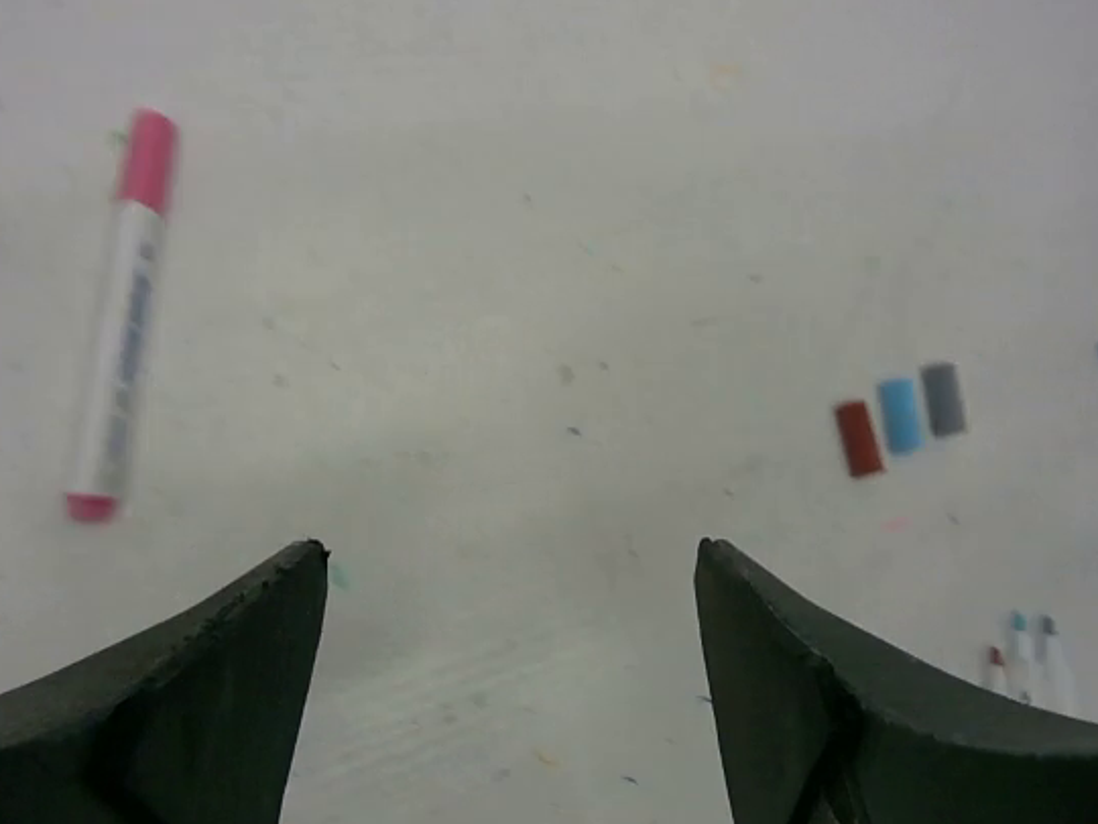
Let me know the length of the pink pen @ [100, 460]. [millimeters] 122 mm.
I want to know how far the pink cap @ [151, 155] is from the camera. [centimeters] 23.6 cm.
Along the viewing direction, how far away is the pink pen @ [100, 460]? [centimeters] 22.5 cm.
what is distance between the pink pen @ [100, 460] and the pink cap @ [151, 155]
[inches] 3.6 in.
